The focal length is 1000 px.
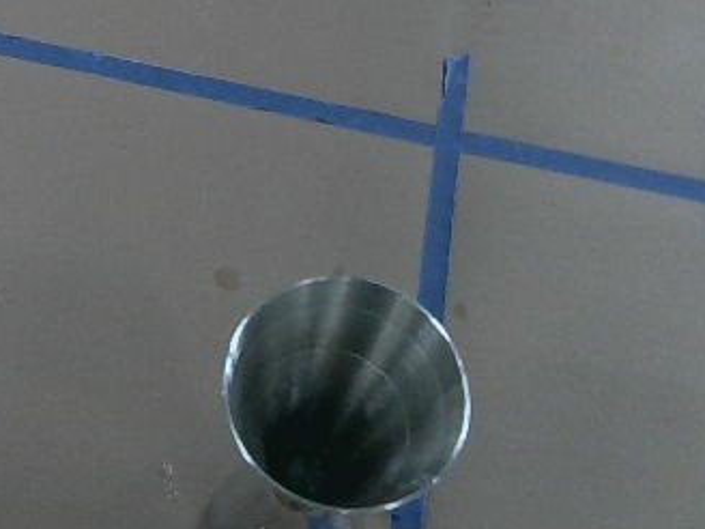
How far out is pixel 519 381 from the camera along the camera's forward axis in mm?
329

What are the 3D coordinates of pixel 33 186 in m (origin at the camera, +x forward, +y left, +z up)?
(0.333, 0.108, 0.027)

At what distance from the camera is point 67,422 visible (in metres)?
0.297

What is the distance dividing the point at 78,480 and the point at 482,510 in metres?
0.120

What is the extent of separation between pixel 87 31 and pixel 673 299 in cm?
23.4

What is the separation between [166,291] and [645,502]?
0.536 ft

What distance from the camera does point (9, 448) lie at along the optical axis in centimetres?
29.1

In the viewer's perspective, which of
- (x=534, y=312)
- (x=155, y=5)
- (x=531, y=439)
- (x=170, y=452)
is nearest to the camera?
(x=170, y=452)

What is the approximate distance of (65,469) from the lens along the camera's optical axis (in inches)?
11.45

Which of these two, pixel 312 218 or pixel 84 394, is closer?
pixel 84 394

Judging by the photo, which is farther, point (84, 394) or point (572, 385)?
point (572, 385)

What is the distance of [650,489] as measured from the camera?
12.57 inches

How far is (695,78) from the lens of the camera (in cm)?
40.6

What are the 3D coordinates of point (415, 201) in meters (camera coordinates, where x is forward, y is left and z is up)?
(0.356, -0.022, 0.023)

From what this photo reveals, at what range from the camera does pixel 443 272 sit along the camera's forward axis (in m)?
0.344

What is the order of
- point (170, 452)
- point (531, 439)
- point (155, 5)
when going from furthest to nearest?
1. point (155, 5)
2. point (531, 439)
3. point (170, 452)

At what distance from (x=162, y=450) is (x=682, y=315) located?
0.182 metres

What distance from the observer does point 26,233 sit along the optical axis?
0.324 m

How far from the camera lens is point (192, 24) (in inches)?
14.86

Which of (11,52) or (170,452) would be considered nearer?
(170,452)

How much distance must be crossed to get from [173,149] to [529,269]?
5.18 inches

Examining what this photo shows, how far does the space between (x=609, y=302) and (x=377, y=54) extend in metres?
0.127

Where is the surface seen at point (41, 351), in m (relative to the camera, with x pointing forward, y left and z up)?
(0.306, 0.096, -0.027)
